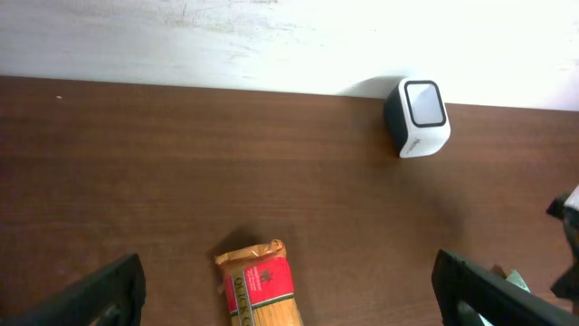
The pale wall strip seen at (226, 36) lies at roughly 45 cm from the camera.
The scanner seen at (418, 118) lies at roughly 50 cm from the camera.
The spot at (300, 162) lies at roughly 49 cm from the camera.
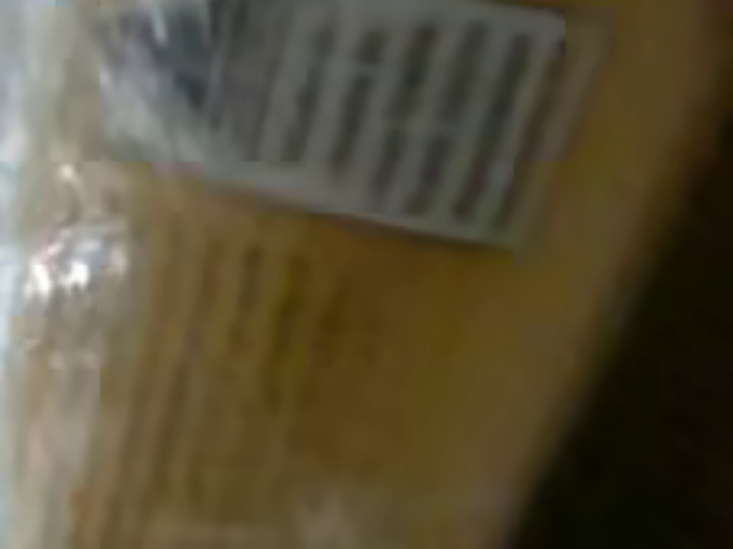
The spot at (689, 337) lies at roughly 8 cm from the camera.
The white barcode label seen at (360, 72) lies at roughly 6 cm from the camera.
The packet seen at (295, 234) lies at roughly 7 cm from the camera.
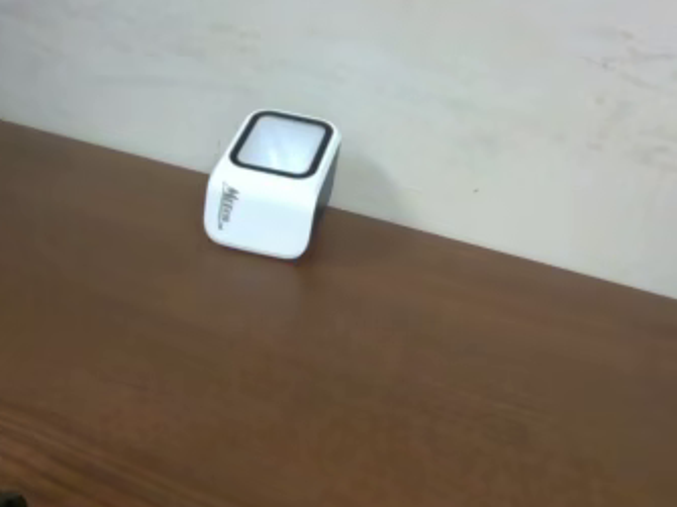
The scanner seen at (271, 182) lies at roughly 53 cm from the camera.
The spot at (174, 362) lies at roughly 41 cm from the camera.
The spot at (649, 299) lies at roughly 59 cm from the camera.
